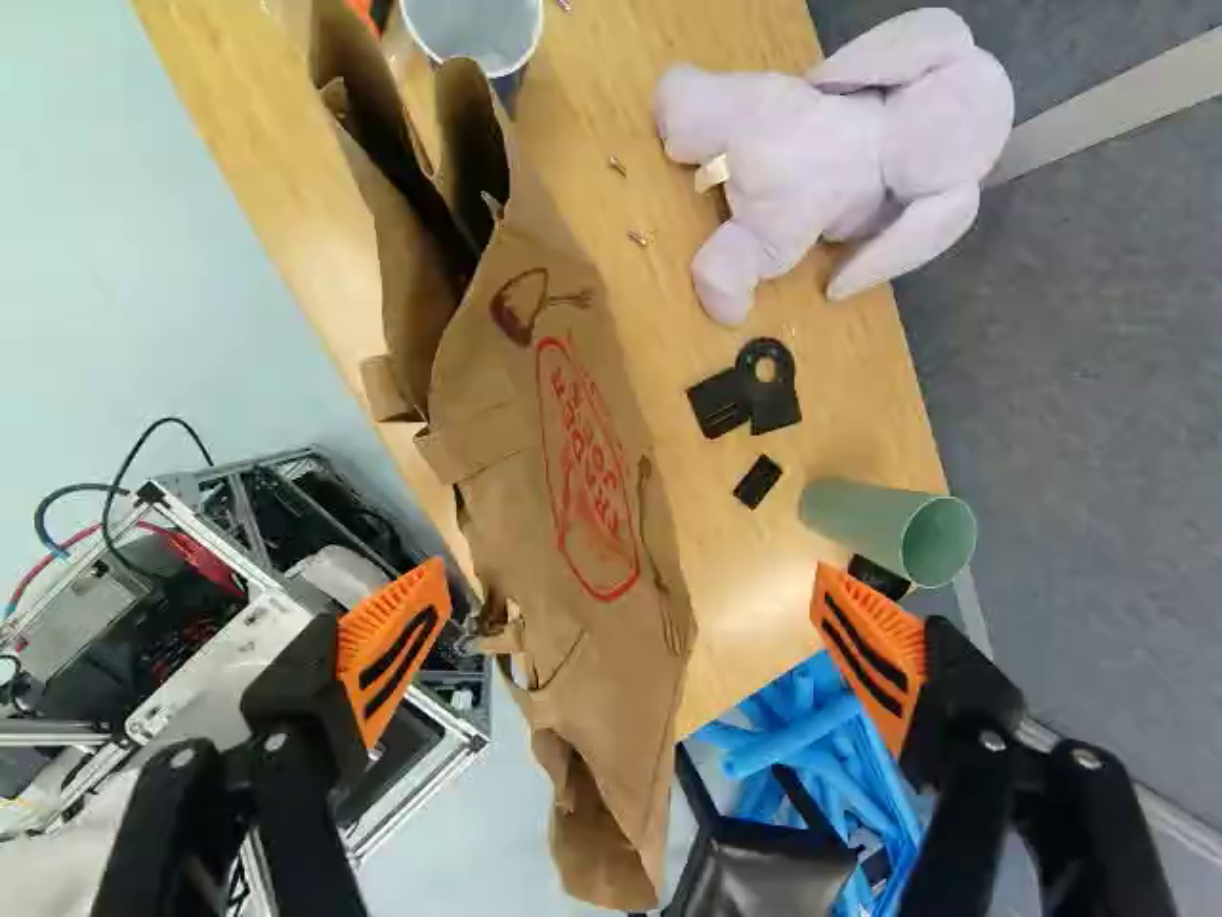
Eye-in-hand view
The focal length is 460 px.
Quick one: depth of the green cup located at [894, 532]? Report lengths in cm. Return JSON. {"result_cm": 41.8}
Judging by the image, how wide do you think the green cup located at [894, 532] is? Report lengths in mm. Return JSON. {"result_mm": 76}
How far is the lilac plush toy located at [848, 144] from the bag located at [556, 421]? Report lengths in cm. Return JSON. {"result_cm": 34.9}
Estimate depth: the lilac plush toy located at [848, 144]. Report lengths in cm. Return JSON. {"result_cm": 38.0}
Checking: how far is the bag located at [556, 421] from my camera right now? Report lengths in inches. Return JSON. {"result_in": 11.5}
